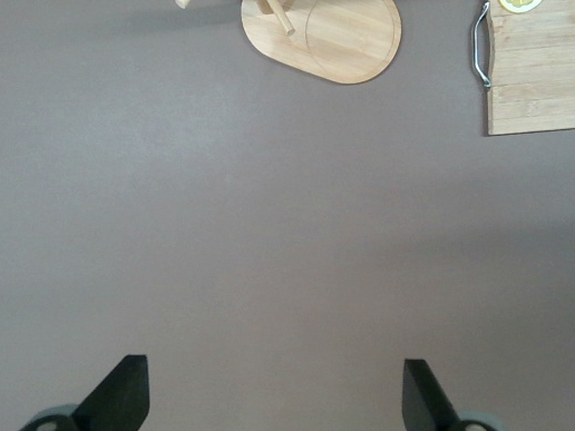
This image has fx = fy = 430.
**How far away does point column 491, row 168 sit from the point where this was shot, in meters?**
0.603 meters

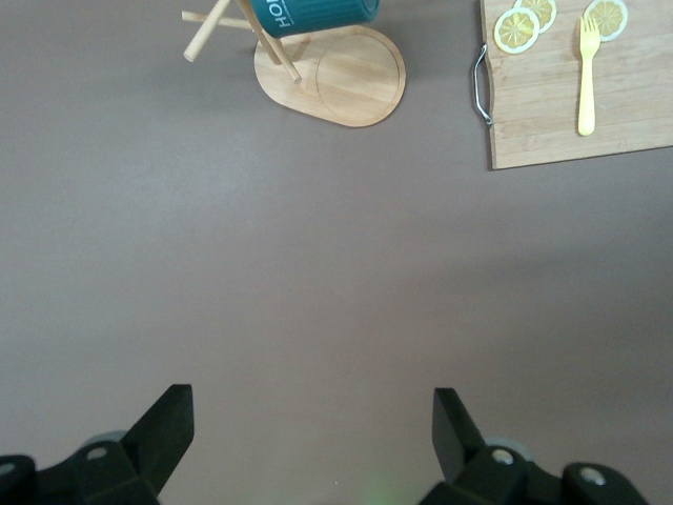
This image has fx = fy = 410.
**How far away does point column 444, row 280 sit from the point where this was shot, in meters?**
0.636 meters

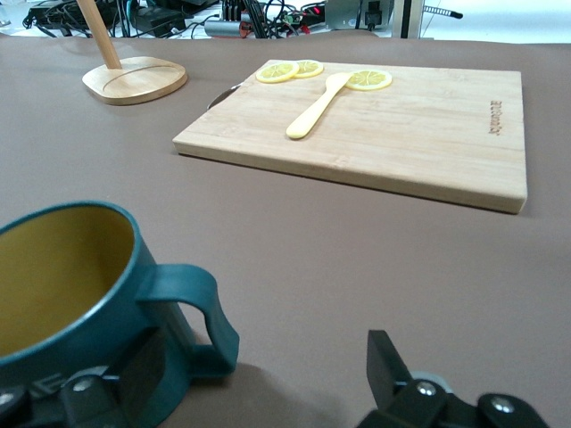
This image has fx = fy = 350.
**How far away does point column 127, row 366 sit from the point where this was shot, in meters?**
0.120 meters

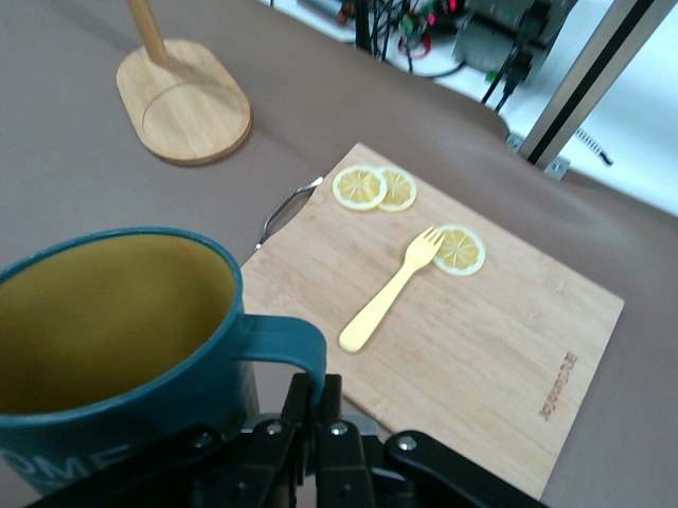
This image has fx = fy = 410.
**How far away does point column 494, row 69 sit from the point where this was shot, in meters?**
0.572 meters

